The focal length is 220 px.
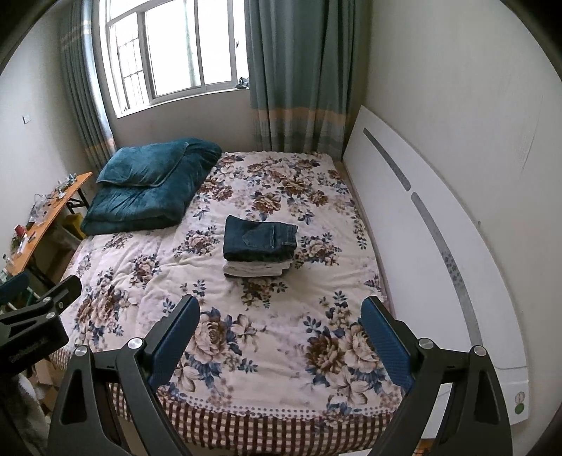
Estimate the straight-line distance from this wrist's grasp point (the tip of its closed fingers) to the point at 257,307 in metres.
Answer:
0.684

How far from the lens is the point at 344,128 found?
4.729 feet

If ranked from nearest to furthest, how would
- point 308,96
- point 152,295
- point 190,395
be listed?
point 190,395
point 152,295
point 308,96

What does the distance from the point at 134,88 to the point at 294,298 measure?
2.409 metres

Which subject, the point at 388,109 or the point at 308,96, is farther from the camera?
the point at 308,96

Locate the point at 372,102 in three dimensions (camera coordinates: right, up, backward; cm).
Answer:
(63.3, 91.4, -113.1)

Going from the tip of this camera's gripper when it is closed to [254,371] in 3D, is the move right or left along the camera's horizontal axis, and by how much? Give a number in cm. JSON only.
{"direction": "left", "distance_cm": 8.1}

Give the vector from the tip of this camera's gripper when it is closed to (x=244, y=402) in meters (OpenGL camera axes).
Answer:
(-0.108, -0.484, -0.405)

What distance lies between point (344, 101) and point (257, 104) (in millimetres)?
646

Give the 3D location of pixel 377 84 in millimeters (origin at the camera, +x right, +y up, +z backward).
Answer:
(644, 1000, -1021)

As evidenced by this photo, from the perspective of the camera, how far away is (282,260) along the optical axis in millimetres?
794

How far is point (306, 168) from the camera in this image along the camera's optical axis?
4.575ft

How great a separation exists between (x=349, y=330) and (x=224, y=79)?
196.9 centimetres

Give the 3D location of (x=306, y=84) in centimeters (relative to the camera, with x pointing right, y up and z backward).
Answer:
(20.1, 112.0, -126.5)

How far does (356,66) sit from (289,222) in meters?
1.242

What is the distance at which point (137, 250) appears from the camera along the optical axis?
955mm

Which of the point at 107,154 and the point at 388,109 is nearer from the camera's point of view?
the point at 388,109

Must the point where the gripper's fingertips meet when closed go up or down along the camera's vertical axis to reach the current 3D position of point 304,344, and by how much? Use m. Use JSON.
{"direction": "down", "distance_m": 0.327}

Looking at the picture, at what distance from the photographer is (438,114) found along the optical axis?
558 millimetres

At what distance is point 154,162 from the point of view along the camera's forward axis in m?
1.106

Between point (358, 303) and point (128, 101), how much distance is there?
262.0 cm

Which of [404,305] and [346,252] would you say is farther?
[346,252]

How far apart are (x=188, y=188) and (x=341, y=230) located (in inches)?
34.92

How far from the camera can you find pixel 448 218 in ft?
1.744

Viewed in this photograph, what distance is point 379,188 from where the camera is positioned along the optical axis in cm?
100.2

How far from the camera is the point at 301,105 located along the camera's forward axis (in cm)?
139.9

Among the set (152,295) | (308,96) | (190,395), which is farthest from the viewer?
(308,96)
